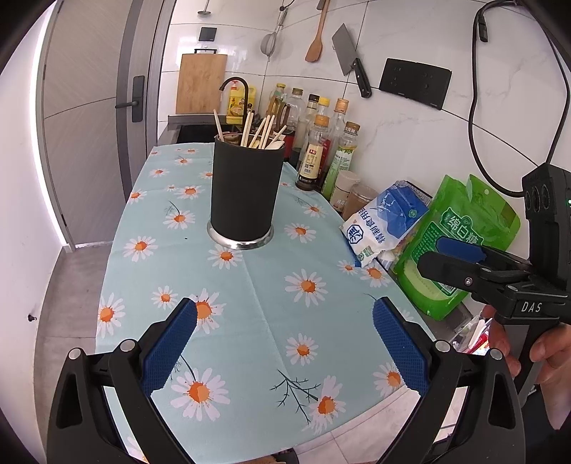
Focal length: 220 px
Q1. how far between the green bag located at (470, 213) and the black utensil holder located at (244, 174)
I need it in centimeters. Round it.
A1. About 34 cm, straight-line.

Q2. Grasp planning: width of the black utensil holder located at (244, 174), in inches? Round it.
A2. Approximately 4 in.

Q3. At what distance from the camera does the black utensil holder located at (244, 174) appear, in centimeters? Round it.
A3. I'd estimate 28 cm.

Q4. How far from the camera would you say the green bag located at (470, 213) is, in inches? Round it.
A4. Maybe 10 in.

